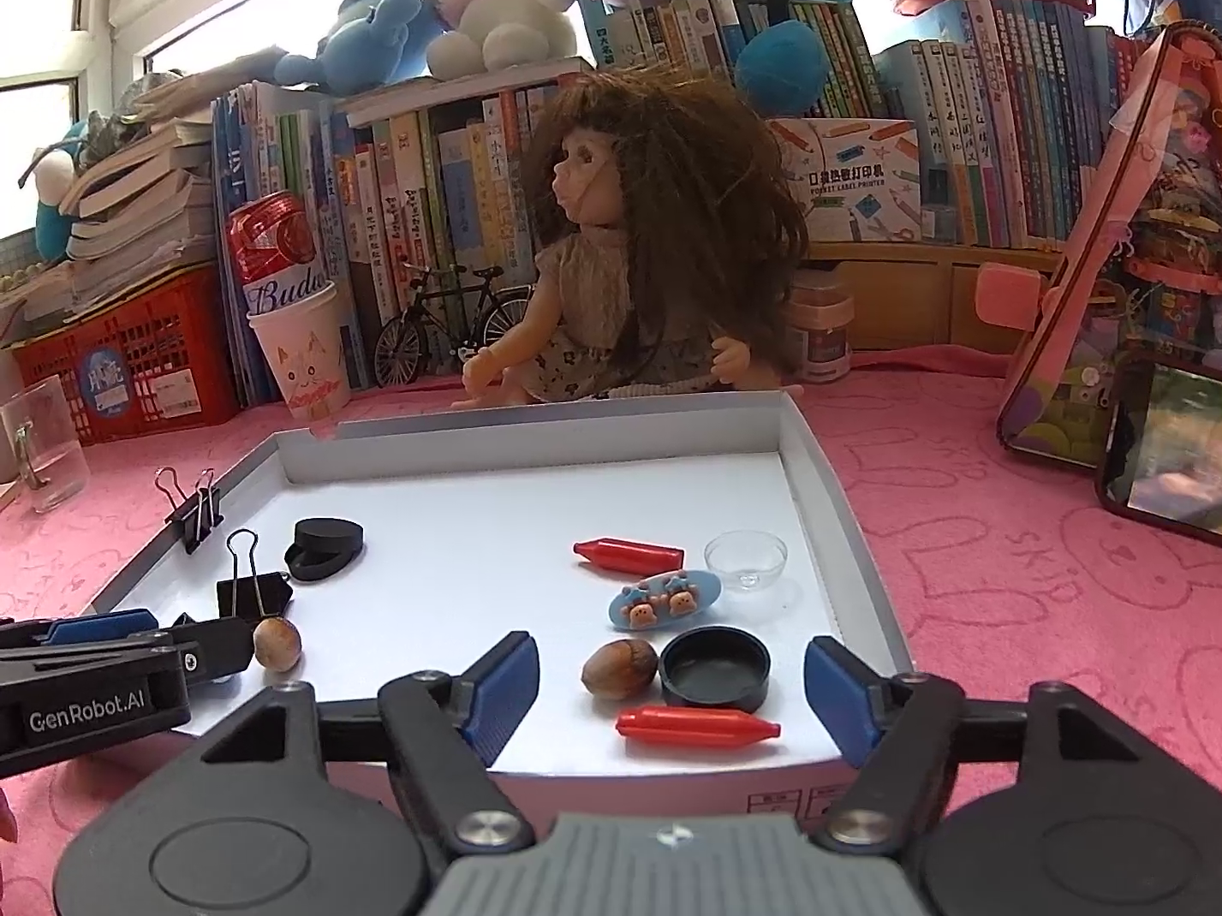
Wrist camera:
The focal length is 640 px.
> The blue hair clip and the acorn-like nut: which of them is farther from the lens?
blue hair clip
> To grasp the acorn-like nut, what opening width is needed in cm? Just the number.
2.2
